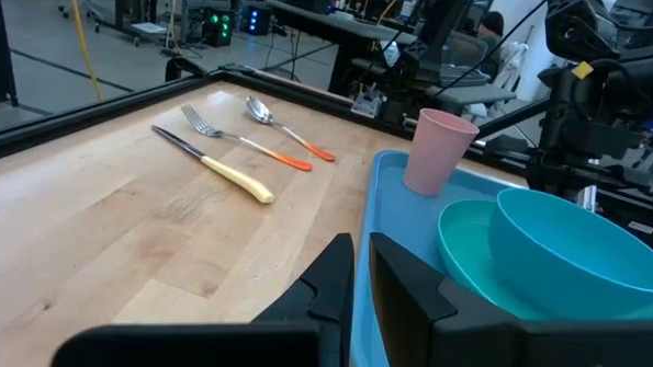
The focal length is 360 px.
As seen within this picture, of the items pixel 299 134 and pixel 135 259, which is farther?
pixel 299 134

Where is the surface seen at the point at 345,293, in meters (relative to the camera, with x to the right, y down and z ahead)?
(0.004, 0.021, 0.069)

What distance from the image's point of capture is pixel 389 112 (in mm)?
756

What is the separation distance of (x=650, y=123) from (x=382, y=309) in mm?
500

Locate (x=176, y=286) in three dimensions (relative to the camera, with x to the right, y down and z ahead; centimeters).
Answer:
(-12.0, 8.2, 28.1)

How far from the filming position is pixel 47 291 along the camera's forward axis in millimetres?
247

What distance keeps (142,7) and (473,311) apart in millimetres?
4615

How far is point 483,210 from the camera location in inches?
18.93

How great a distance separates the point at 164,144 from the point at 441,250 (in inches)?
14.70

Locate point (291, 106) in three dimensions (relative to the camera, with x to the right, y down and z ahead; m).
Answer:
(-0.075, -0.163, 0.754)

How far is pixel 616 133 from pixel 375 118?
0.43 metres

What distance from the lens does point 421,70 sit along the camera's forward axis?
0.68 meters

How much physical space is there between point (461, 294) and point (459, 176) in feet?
1.86

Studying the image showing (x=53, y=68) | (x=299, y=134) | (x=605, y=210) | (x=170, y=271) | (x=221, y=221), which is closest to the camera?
(x=170, y=271)

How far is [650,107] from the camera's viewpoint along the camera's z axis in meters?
0.41

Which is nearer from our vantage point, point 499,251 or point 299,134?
point 499,251

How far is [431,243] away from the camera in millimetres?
431

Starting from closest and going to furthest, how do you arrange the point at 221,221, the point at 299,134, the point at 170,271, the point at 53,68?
the point at 170,271 < the point at 221,221 < the point at 299,134 < the point at 53,68

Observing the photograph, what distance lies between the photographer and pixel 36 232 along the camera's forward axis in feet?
0.94

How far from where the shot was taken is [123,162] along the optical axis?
408 mm

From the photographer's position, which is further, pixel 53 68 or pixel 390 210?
pixel 53 68

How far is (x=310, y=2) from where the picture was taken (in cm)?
138.1

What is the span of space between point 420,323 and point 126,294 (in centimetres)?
26.6
